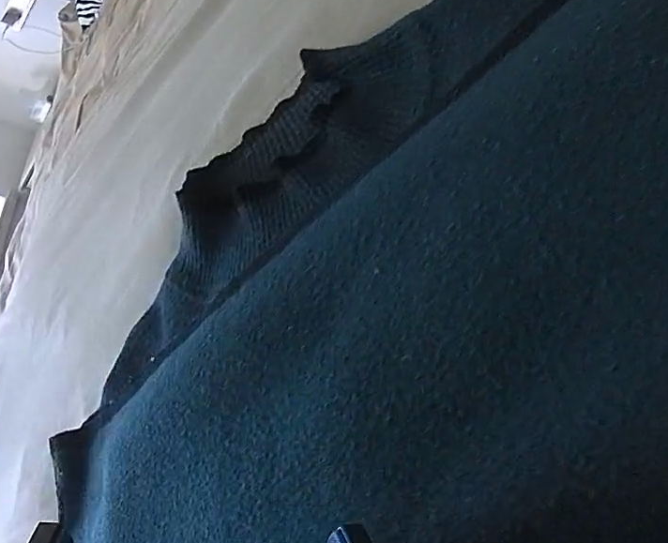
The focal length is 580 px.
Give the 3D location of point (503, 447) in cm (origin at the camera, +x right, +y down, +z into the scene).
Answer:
(3.6, 3.4, 11.3)

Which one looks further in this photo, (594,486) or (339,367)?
(339,367)

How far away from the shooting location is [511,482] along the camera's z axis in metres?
0.107

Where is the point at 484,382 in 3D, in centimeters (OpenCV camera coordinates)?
(3.4, 2.3, 12.5)

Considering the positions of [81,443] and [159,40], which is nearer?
[81,443]

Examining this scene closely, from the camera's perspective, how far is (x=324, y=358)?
17.3 cm

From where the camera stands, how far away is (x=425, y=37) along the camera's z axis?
208mm

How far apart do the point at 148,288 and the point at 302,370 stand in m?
0.186

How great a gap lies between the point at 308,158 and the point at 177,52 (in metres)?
0.331

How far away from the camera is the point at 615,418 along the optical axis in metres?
0.096

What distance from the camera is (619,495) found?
0.090 m

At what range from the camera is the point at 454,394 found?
0.130 m

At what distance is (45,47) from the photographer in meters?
1.856

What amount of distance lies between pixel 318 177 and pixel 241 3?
0.871 ft

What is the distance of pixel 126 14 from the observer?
2.982 feet

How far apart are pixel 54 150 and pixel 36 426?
2.275 ft

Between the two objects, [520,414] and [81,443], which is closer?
[520,414]

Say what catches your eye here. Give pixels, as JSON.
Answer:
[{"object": "sweater", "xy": [587, 346]}]
